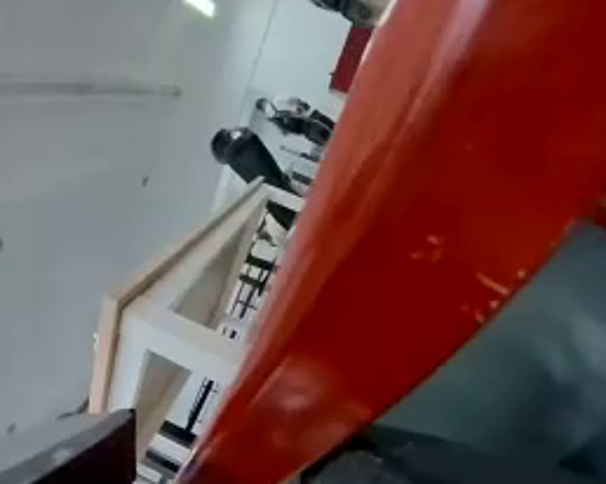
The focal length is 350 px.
The camera's distance to point [221, 231] comes out to 88 centimeters.
Measured from the camera, the farther of point [247, 121] and point [123, 24] is point [247, 121].
Of point [200, 50] and point [34, 128], the shallower in depth is point [34, 128].
Point [10, 203] appears at a camera distance of 292 centimeters.
The depth of point [76, 88] is 335 centimeters.
Point [76, 88] and point [34, 128] sit about 76 centimeters from each other.
